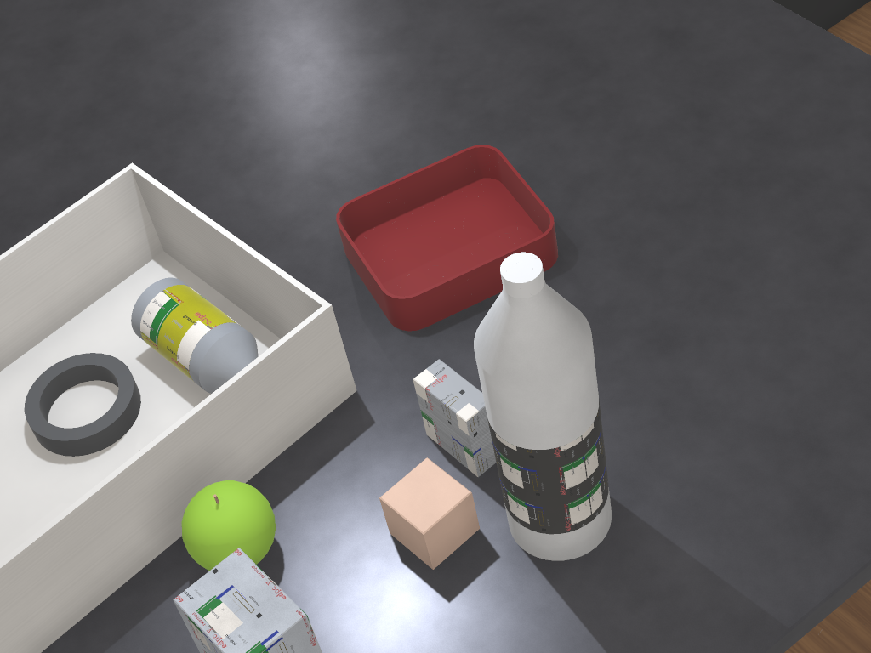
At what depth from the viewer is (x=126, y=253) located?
62.47 inches

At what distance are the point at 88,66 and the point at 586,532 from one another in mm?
909

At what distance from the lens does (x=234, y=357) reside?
1.435m

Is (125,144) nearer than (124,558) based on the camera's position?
No

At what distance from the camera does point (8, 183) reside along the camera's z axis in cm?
173.5

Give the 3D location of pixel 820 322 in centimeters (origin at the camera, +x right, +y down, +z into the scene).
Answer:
(35.1, -0.4, 143.7)

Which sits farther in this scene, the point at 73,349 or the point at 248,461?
the point at 73,349

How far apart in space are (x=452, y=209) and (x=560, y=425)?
47.2cm

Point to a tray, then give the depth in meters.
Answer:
(444, 235), 1.577 meters

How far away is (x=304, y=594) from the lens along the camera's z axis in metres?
1.325

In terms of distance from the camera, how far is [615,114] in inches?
65.49

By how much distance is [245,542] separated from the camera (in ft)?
4.278

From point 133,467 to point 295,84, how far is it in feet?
2.049

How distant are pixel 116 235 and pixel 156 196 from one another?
68mm

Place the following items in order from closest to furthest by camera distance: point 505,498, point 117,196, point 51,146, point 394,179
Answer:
point 505,498, point 117,196, point 394,179, point 51,146

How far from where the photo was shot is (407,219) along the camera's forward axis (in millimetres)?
1600

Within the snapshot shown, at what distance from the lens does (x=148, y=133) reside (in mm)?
1757

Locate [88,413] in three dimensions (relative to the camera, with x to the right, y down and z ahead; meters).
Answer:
(-0.329, 0.083, 1.491)
